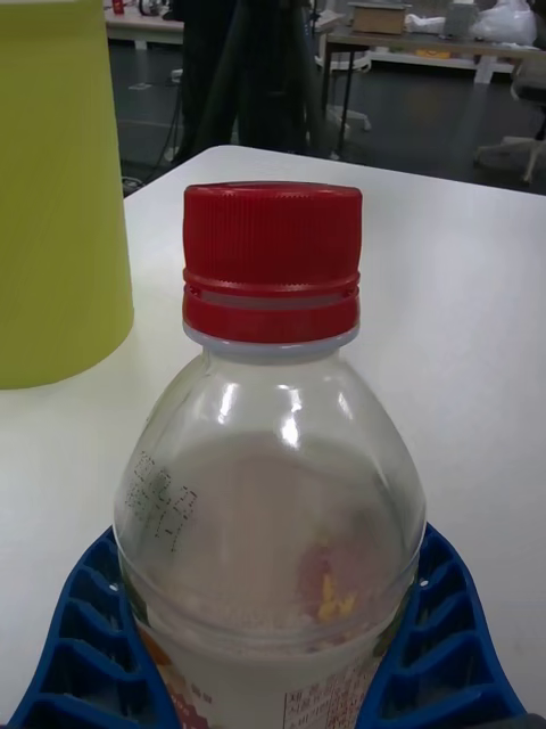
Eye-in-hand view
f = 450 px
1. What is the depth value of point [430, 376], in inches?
The depth is 14 inches.
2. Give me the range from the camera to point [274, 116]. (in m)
1.19 meters, roughly.
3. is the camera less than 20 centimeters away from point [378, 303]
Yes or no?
no
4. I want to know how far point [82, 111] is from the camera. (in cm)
It's about 25 centimeters away.
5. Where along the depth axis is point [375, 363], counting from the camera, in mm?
Around 371 millimeters.
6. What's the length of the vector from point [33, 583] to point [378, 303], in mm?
My estimate is 353 millimeters.
